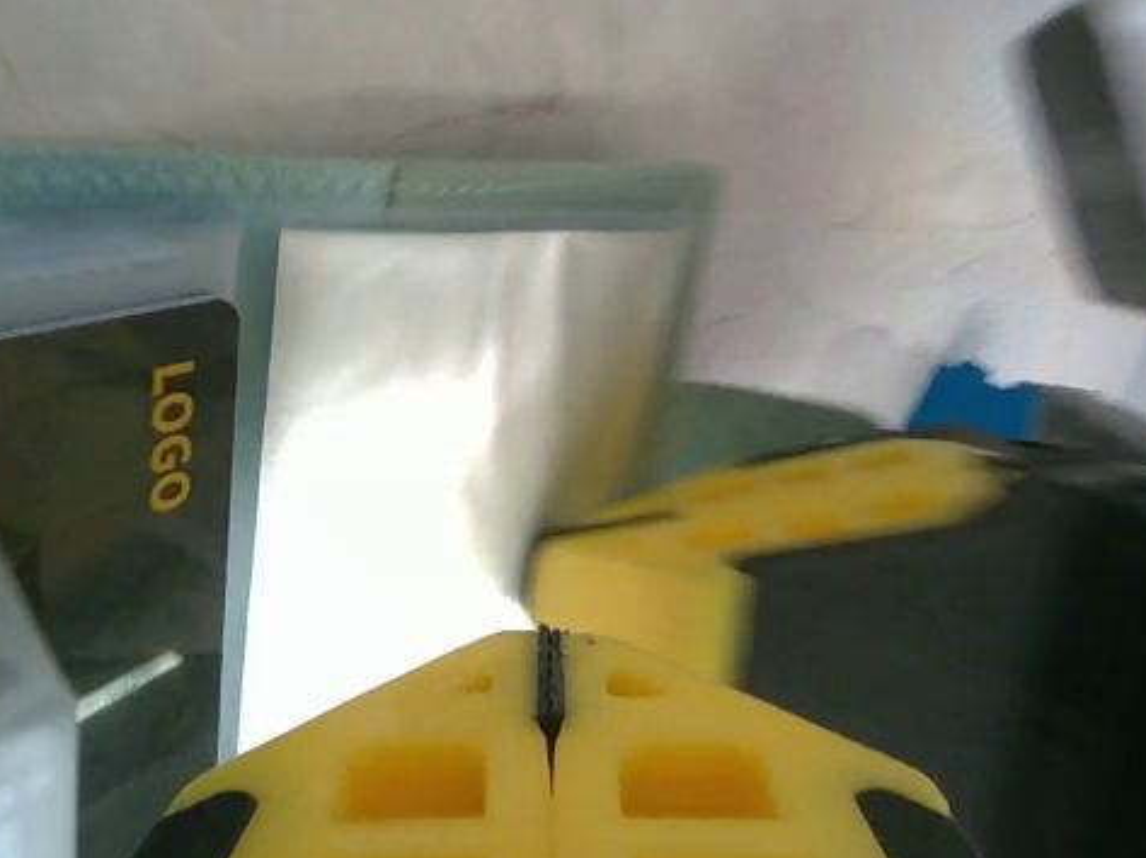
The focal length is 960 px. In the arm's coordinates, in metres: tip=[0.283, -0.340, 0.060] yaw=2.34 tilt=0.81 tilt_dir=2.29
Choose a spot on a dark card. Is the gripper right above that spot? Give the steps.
Dark card: pixel (112, 459)
Going straight down, the gripper lands at: (323, 513)
Error right in the picture ≈ -0.024 m
Error up in the picture ≈ 0.024 m
Picture right, in the arm's axes = (cos(yaw), sin(yaw)) = (cos(2.34), sin(2.34)) = (-0.696, 0.718)
Picture up, in the arm's axes = (-sin(yaw), cos(yaw)) = (-0.718, -0.696)
Move = error right × picture right + error up × picture up = -0.024 × (-0.696, 0.718) + 0.024 × (-0.718, -0.696) = (-0.001, -0.034) m
Goal = tip + move = (0.283, -0.340) + (-0.001, -0.034) = (0.282, -0.374) m
Length of the move = √((-0.001)² + (-0.034)²) = 0.034 m
Lined up (within 0.02 m)? 0.034 ≥ 0.02, so no
